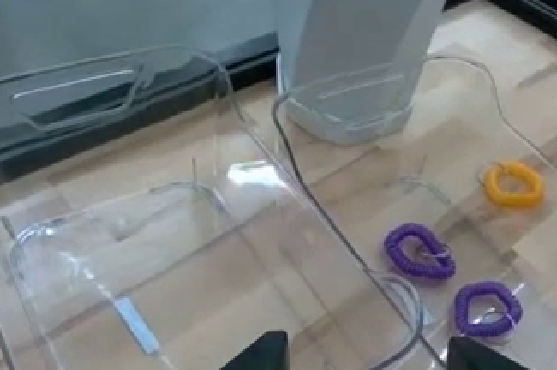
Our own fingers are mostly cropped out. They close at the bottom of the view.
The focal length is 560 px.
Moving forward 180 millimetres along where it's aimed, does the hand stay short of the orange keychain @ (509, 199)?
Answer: yes
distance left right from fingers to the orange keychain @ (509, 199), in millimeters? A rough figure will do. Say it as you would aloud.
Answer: right: one hundred forty-one millimetres
